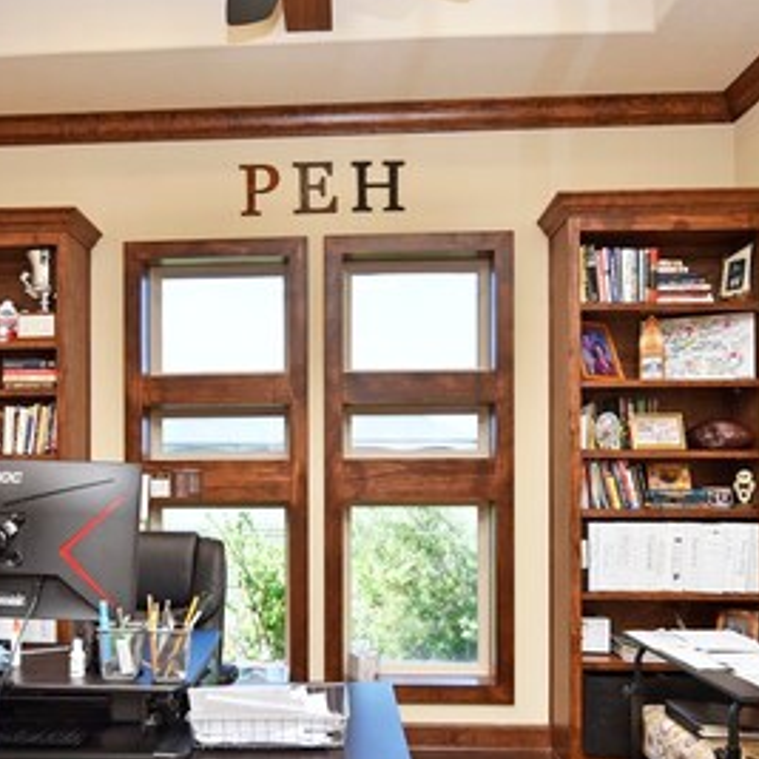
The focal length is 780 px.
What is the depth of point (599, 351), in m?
3.23
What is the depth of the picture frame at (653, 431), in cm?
319.9
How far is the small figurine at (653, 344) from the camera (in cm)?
318.0
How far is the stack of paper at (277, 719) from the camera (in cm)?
153.8
